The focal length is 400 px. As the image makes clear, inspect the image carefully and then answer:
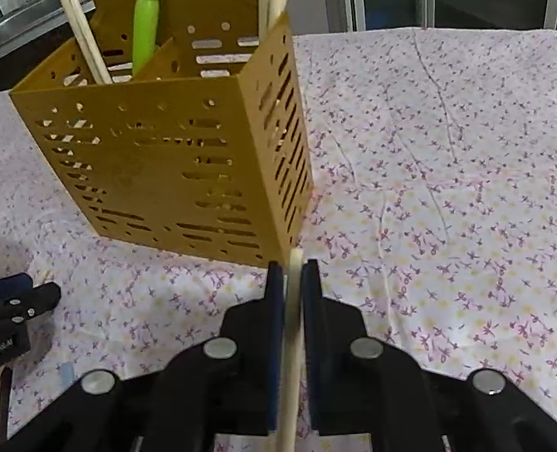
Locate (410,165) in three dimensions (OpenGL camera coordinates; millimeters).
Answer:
(94, 41, -267)

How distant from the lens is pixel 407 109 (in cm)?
30.6

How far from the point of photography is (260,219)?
8.01 inches

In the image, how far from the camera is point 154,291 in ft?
0.787

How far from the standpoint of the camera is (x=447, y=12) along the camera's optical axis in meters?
1.131

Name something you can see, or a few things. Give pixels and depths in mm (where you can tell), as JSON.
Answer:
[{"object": "yellow slotted utensil holder", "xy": [173, 158], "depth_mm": 183}, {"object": "green frog-topped utensil", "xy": [147, 16], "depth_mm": 182}, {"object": "pale chopstick", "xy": [286, 422]}, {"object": "table", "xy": [547, 196], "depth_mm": 225}]

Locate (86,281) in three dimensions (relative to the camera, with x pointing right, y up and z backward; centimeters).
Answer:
(-13.2, -4.2, -25.2)

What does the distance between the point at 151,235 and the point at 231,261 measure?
0.057m

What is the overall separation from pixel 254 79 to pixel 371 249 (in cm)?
12.5

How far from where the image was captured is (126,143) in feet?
0.605

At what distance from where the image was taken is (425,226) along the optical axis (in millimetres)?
235

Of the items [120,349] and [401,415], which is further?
[120,349]

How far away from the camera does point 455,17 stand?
1113mm

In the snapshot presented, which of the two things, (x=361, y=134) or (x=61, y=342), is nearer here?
(x=61, y=342)

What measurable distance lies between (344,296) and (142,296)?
0.406 feet

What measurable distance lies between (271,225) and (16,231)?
0.241 m

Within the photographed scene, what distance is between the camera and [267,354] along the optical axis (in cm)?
8.3
